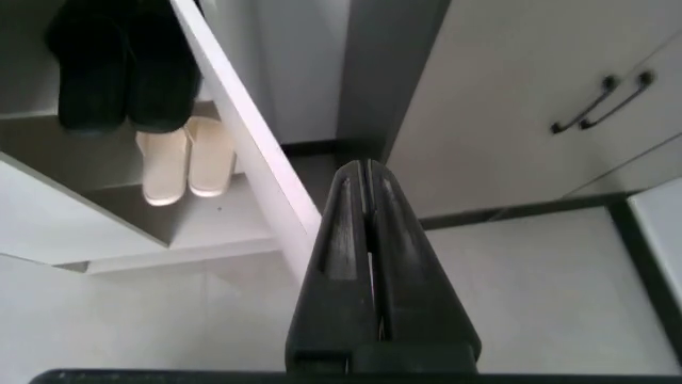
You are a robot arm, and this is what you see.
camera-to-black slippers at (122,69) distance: 0.430 meters
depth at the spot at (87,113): 0.420 meters
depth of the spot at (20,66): 0.434 meters
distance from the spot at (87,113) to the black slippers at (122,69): 0.067 meters
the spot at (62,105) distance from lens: 0.419 meters
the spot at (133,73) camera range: 0.437 meters
